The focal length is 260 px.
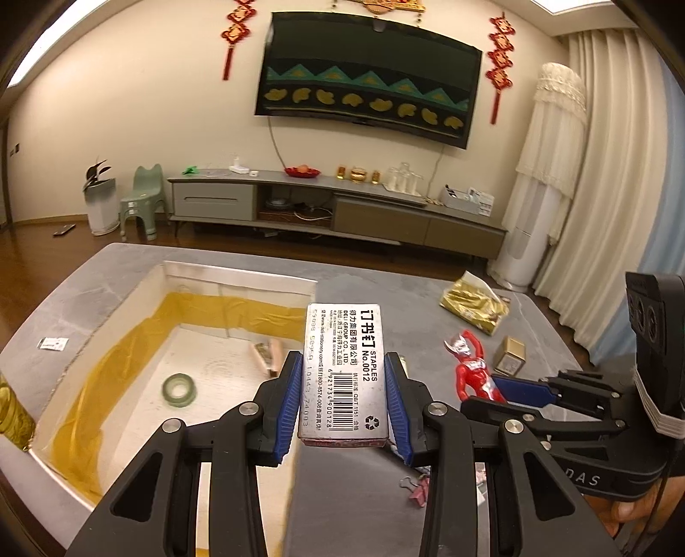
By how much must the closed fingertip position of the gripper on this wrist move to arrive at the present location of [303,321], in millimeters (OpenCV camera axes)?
(-51, 5, 214)

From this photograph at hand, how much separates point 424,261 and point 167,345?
5.489ft

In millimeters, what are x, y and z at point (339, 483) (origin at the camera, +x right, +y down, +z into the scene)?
(-3, 202, 223)

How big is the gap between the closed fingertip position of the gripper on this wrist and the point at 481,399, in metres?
0.093

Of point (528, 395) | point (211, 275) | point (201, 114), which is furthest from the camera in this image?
point (201, 114)

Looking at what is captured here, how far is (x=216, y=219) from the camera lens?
1.524 m

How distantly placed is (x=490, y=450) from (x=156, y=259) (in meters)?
0.690

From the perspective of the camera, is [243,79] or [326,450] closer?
[326,450]

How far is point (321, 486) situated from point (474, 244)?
5.557 ft

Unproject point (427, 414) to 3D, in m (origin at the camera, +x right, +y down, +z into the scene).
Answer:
(0.027, 0.039, 0.075)

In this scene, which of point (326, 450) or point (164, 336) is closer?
point (326, 450)

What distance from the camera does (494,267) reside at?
1700 mm

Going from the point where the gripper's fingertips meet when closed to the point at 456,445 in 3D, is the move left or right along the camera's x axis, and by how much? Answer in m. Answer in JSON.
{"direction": "right", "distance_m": 0.033}

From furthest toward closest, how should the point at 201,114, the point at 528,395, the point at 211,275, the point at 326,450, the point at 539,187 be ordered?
the point at 201,114, the point at 539,187, the point at 211,275, the point at 326,450, the point at 528,395

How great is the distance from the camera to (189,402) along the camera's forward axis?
264mm

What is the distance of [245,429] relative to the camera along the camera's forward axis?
0.223 ft

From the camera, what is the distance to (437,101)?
128.5cm

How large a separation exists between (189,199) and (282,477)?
1.721 metres

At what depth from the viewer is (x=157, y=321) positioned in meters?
0.296

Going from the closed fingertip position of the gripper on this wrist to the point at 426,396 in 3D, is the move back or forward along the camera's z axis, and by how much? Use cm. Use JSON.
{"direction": "back", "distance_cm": 4.4}

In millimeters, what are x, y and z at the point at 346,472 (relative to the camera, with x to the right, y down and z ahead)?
(5, 196, 235)

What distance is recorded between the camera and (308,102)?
1320mm

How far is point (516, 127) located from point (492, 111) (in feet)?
0.777

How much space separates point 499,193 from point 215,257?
2.021 m

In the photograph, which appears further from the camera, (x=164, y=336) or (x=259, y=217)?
(x=259, y=217)

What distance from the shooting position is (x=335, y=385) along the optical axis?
10.8 cm

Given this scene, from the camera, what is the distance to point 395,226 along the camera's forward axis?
1.517 m
